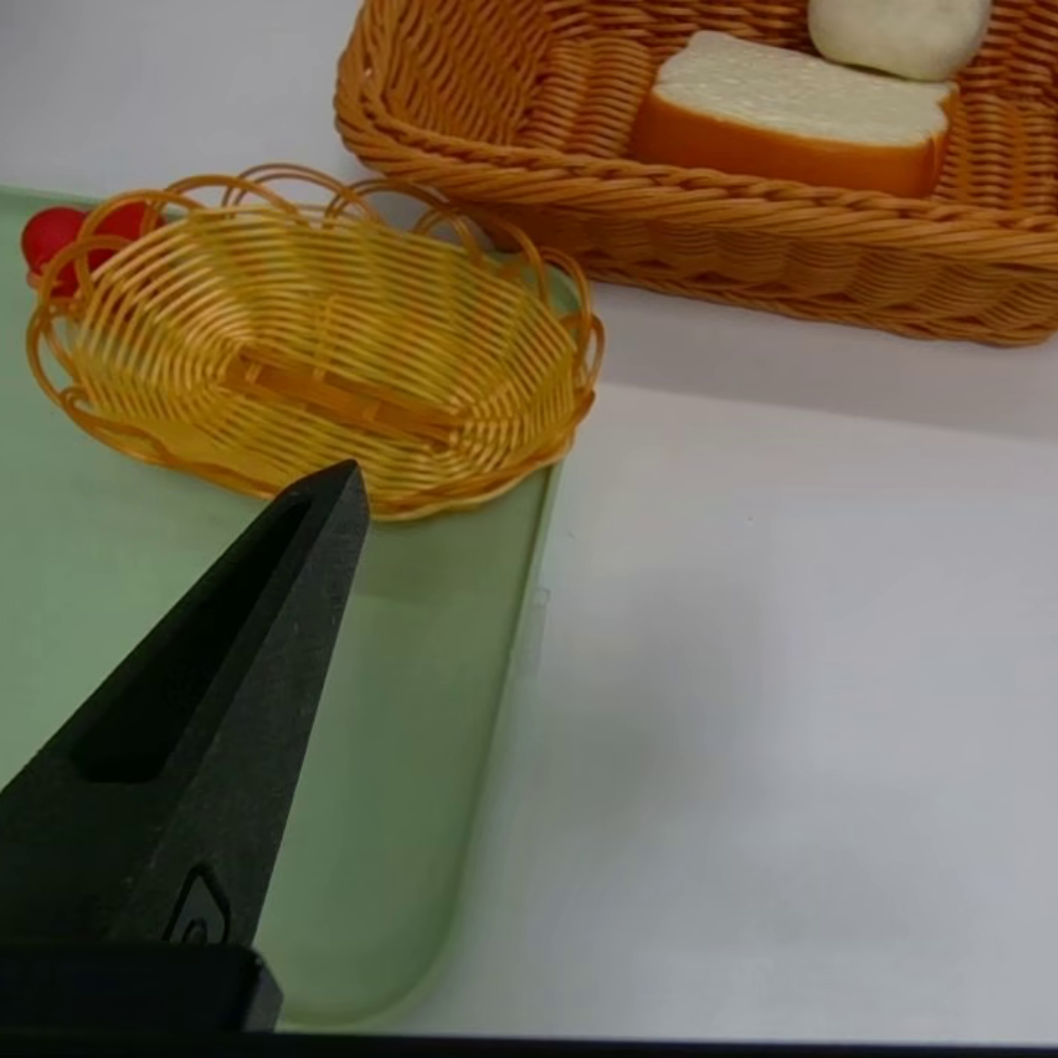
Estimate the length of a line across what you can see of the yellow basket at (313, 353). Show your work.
Actual size ≈ 17.5 cm
Edges: (36, 286), (592, 388)
Size in the image = √((592 − 36)² + (388 − 286)²) = 565 px
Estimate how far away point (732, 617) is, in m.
0.318
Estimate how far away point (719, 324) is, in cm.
37.1
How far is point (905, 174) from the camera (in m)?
0.295
